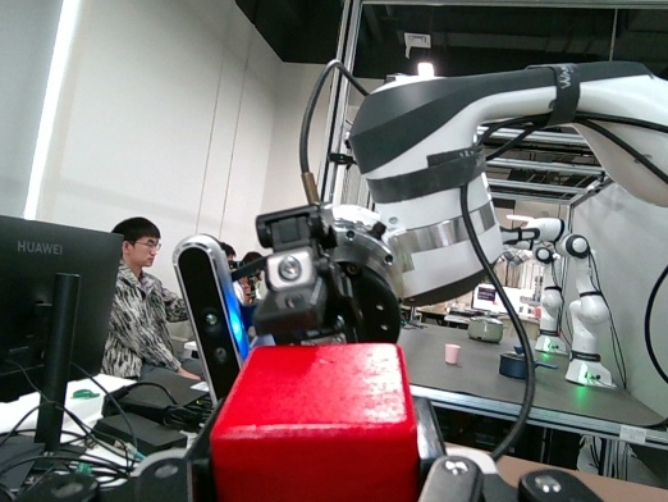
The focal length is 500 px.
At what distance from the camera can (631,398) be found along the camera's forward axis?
224.4 centimetres

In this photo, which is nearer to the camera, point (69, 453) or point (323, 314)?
point (323, 314)

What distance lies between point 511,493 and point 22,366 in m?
1.02

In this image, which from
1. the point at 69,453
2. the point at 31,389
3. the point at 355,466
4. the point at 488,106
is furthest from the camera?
the point at 31,389

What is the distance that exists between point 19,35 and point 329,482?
3251 mm

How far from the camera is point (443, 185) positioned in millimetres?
389

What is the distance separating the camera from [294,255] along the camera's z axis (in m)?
0.20

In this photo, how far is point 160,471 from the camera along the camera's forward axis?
0.385 feet

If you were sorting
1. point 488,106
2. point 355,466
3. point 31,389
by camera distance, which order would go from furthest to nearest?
point 31,389 > point 488,106 > point 355,466

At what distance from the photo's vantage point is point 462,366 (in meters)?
2.37

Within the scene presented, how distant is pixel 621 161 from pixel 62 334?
91.3 cm

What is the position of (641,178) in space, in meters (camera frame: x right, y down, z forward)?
(0.270, -0.063, 0.420)

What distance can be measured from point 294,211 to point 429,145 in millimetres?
205

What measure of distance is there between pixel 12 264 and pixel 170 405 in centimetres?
41.1

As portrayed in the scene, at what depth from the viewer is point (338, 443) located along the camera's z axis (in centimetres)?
11.2

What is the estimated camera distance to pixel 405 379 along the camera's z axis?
133mm

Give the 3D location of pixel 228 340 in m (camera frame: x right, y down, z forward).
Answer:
(-0.055, 0.047, 0.265)

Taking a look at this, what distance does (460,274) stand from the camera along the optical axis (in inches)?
15.65

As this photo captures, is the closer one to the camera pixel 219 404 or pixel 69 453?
pixel 219 404

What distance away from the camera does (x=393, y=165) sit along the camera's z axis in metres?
0.39

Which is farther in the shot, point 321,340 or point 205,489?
point 321,340

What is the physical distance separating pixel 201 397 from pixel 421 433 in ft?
3.67

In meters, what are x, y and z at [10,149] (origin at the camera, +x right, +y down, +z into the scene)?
(-1.720, -0.543, 2.677)
